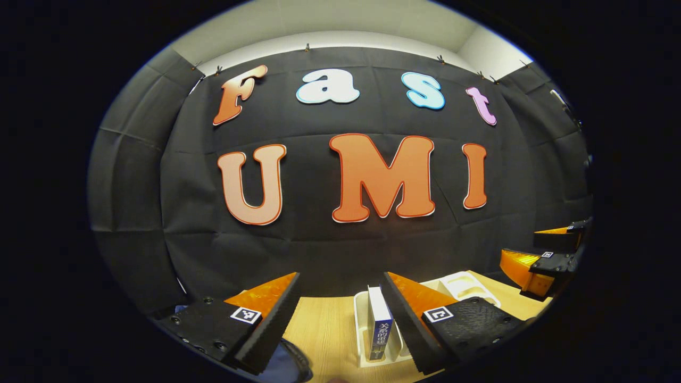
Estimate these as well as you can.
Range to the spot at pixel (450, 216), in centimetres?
53.2
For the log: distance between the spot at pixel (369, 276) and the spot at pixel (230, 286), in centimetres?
69.2
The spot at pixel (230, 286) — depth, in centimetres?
61.1
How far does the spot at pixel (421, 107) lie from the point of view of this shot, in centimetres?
51.3
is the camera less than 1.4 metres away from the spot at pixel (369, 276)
Yes
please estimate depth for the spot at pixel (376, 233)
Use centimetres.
58.1
